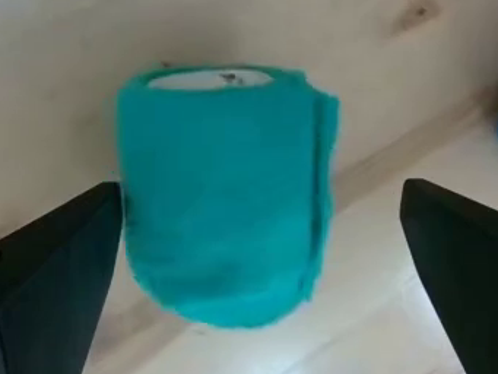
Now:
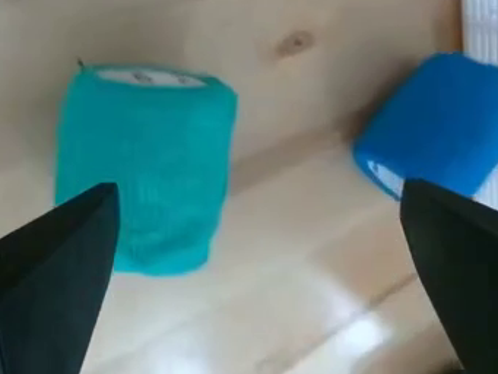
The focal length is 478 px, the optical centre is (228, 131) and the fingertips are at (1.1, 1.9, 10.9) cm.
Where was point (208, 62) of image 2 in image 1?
[318, 48]
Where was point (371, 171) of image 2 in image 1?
out of view
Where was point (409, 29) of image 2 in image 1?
out of view
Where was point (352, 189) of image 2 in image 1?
out of view
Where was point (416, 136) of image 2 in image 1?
out of view
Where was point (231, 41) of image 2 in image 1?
[342, 20]
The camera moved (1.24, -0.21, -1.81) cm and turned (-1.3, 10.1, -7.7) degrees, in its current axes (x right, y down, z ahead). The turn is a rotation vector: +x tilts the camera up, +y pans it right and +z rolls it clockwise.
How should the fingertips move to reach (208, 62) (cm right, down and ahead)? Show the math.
Same point in image 1: (318, 48)
Lens distortion: small
Without the rotation = (318, 48) rotated by (1.3, -10.1, 7.7) degrees = (244, 46)
Disparity in x = 244 - 208 = 36 px
Pixels from centre = 244 - 228 = 16 px
Depth = (focal length * move right - pixels from centre * move ahead) / disparity = (478 * 1.24 - 16 * (-1.81)) / 36 = (592.72 - (-28.96)) / 36 = 621.68 / 36 = 17.3 cm
Right of the camera = (x - centre x) * depth / focal length = (208 - 228) * 17.3 / 478 = -0.7 cm
Down from the camera = (y - centre y) * depth / focal length = (62 - 131) * 17.3 / 478 = -2.5 cm
Offset = (right, down, depth) - fingertips = (-0.7, -2.5, 17.3) - (1.1, 1.9, 10.9) = (-1.8, -4.4, 6.4) cm
Would the fingertips close on that exact spot? no
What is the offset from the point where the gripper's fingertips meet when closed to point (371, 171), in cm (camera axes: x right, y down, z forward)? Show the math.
Same point in image 1: out of view, so can't triangulate
Depth: about 19.9 cm
Right of the camera = (x - centre x) * depth / focal length = (371 - 228) * 19.9 / 478 = 6.0 cm
Down from the camera = (y - centre y) * depth / focal length = (171 - 131) * 19.9 / 478 = 1.7 cm
Offset = (right, down, depth) - fingertips = (6.0, 1.7, 19.9) - (1.1, 1.9, 10.9) = (4.9, -0.2, 9.0) cm
Would the fingertips close on that exact spot? no
